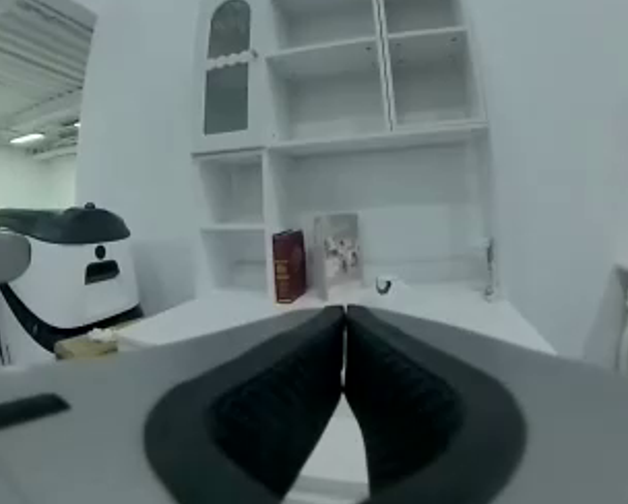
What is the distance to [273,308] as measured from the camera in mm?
1006

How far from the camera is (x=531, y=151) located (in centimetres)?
92.4

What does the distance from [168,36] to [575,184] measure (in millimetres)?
2010

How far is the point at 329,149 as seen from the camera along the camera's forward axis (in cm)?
105.2

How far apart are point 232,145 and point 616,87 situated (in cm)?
148.8

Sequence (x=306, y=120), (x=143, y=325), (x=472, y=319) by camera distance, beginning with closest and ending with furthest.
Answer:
1. (x=472, y=319)
2. (x=143, y=325)
3. (x=306, y=120)

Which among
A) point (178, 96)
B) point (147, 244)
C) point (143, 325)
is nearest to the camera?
point (143, 325)

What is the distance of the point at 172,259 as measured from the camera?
1471 mm

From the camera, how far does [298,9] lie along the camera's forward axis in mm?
1020

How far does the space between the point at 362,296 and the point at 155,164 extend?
1146 mm

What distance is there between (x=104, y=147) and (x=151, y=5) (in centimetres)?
87.0

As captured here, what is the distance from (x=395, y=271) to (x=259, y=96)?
0.79 m

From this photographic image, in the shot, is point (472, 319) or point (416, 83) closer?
point (472, 319)

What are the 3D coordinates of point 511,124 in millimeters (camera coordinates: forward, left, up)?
(925, -717, 421)

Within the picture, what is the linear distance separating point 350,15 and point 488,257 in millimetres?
1071

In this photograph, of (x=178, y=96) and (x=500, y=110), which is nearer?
(x=500, y=110)

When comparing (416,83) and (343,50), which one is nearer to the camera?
(343,50)

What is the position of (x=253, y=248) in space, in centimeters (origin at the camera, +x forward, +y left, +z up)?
(130.7, 25.0, 0.8)

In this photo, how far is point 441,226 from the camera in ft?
3.55

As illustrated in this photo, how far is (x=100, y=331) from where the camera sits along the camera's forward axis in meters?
0.93

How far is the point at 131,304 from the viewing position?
1307 mm

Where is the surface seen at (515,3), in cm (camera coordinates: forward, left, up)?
(80.2, -80.1, 92.6)

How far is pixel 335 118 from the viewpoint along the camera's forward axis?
3.667 ft
